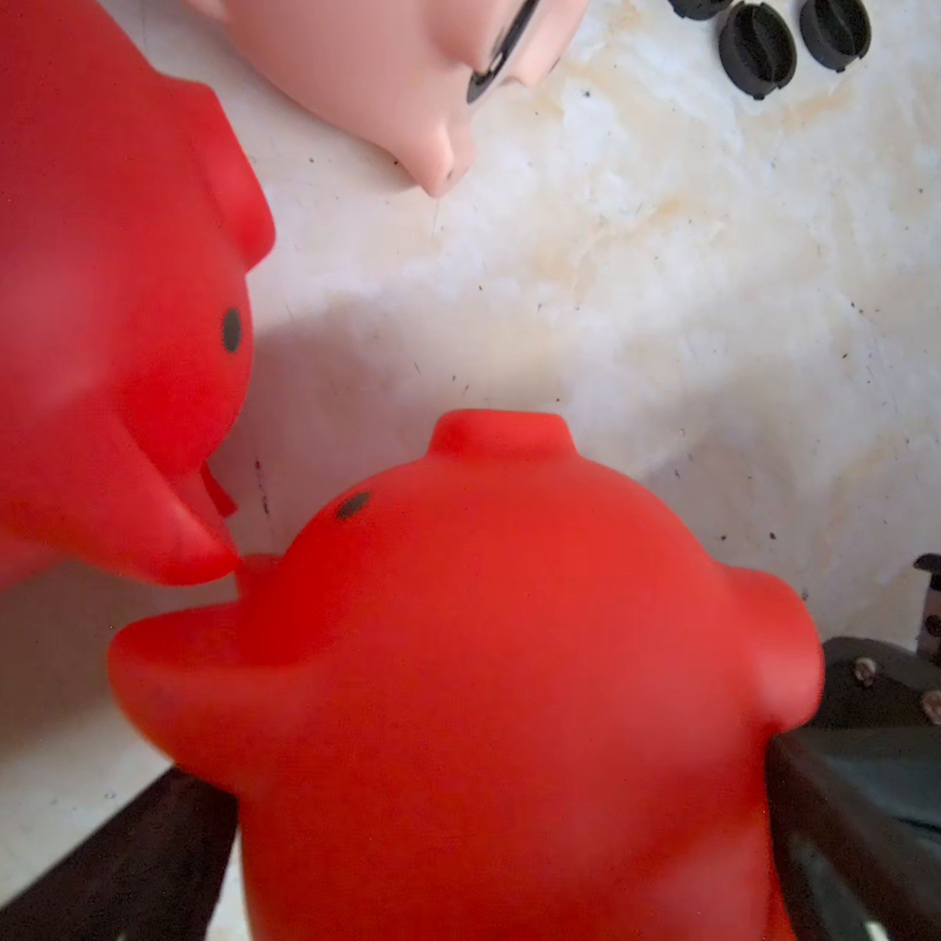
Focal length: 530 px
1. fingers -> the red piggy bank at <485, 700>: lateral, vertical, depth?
You'd move 0.1 cm left, 2.8 cm up and 1.1 cm back.
